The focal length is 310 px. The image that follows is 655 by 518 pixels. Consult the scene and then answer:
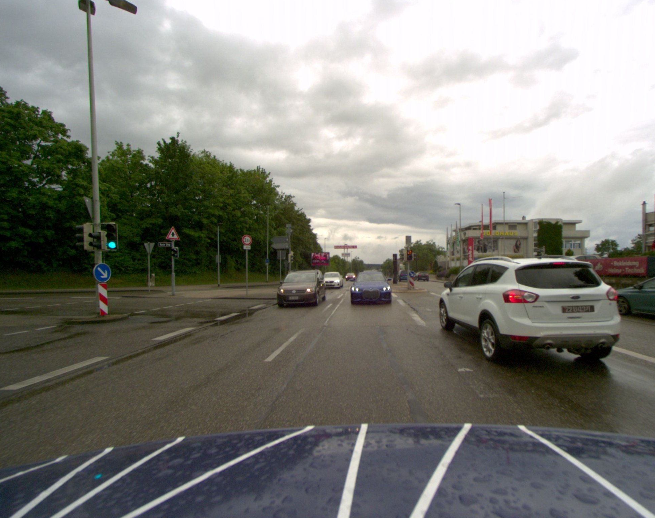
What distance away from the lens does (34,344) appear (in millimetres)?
8126

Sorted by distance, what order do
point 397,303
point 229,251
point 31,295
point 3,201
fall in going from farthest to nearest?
point 229,251 → point 3,201 → point 31,295 → point 397,303

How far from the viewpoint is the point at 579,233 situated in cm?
6117

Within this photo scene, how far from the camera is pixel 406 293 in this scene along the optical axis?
64.0ft

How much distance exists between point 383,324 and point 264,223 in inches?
1509

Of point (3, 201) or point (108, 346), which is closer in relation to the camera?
point (108, 346)

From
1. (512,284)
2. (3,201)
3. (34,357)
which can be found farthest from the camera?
(3,201)

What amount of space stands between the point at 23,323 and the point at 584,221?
3300 inches

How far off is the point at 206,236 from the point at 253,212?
23.9ft

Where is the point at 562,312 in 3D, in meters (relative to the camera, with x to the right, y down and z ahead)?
(3.09, 0.70, 3.62)

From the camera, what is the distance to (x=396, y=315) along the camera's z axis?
10.4 metres

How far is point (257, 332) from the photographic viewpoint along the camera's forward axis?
8.63 meters

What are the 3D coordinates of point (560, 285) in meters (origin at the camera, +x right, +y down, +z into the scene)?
(3.15, 0.35, 3.73)

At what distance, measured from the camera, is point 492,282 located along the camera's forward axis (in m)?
4.68

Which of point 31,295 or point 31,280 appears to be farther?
point 31,280

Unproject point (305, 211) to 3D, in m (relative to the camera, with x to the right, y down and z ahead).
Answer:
(-3.59, -8.62, 57.56)

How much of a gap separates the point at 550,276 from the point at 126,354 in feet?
26.6

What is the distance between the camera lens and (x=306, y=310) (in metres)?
12.7

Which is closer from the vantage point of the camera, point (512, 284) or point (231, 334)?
point (512, 284)

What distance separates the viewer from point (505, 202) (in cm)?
2833

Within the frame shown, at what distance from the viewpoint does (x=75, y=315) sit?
1242 centimetres

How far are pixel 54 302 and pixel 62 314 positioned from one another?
4891 mm

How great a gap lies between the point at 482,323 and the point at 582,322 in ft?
4.74
